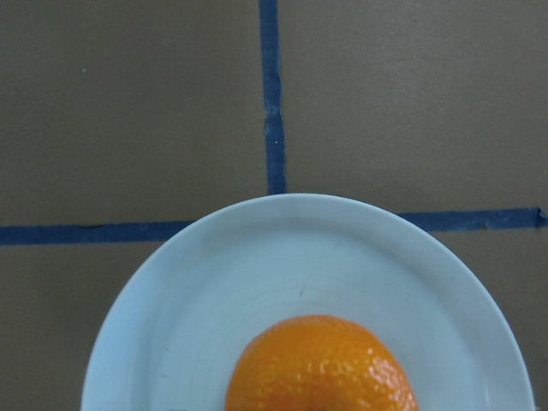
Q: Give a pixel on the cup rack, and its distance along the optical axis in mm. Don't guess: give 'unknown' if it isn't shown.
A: unknown
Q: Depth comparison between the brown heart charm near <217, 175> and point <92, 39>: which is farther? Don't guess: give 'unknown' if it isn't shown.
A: unknown
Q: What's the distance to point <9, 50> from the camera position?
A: Somewhere near 225 mm.
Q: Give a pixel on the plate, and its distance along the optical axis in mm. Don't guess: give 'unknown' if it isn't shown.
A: <256, 257>, 189 mm
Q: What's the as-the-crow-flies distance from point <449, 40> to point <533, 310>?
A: Close to 142 mm.
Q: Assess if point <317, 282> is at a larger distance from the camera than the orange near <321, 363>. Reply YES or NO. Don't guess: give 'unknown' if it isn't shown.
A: YES
